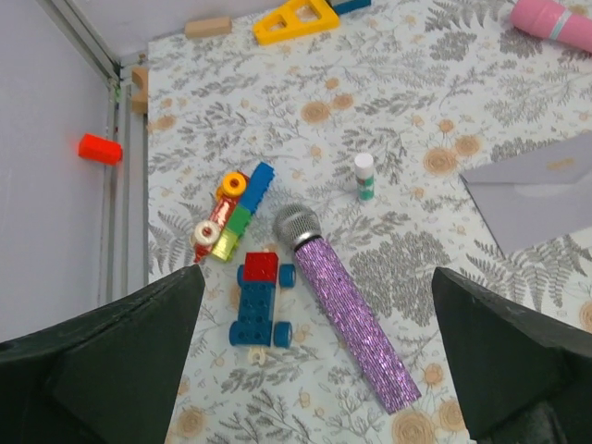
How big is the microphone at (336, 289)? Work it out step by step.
Real size ≈ 23.0 cm
Endpoints: (284, 206), (408, 404)
Size in pixels = √((408 − 284)² + (404 − 206)²) = 234 px
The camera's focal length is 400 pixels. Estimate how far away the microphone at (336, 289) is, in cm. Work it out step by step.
Depth = focal length × real size ÷ size in pixels = 400 × 23.0 ÷ 234 = 39.3 cm
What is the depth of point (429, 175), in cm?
48.1
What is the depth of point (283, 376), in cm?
40.6
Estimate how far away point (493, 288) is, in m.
0.414
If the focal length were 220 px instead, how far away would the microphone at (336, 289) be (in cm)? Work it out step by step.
Depth = focal length × real size ÷ size in pixels = 220 × 23.0 ÷ 234 = 21.6 cm
